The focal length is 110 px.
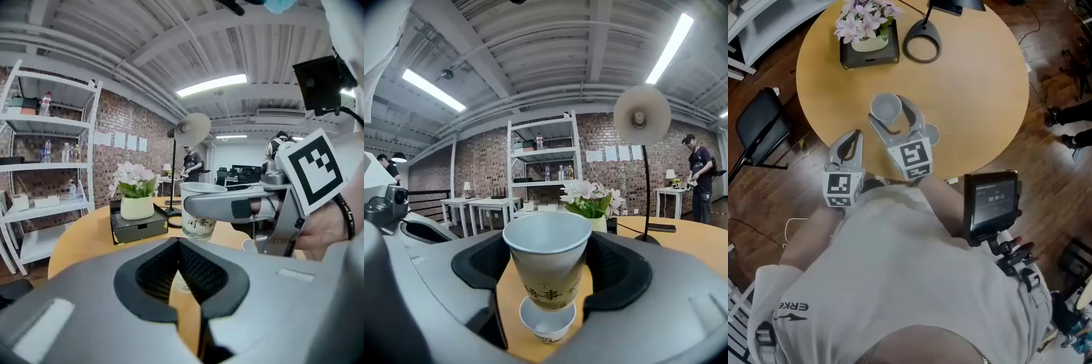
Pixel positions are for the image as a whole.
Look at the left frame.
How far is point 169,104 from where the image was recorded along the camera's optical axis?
227.5 cm

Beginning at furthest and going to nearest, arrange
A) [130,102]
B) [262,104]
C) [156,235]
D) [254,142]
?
[254,142]
[262,104]
[130,102]
[156,235]

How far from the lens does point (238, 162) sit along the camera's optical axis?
495.8cm

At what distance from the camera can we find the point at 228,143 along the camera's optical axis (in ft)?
16.671

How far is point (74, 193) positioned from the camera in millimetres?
930

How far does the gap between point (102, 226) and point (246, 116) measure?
157.82 inches

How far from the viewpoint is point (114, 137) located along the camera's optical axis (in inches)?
65.44

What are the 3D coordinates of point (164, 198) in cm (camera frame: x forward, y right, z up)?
(89.6, -14.4, -13.3)

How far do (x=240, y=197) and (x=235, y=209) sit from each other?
0.013 metres

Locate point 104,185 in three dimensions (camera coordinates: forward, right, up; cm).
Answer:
(160.1, -127.4, -4.7)

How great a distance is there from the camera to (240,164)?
4913mm

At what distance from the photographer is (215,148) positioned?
17.604 ft

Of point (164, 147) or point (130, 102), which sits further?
point (164, 147)

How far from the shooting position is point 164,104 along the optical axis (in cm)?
228.3

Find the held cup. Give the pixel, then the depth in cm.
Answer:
(196, 226), 15.8 cm

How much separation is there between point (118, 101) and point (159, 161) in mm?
1615

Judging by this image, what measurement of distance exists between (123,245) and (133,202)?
5.60 inches

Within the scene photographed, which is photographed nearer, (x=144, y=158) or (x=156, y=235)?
(x=156, y=235)
